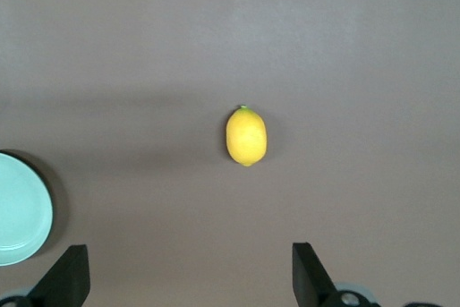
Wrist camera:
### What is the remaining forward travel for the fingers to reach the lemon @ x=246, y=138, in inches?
13.7 in

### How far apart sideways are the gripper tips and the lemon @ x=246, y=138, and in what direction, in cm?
right 6.1 cm

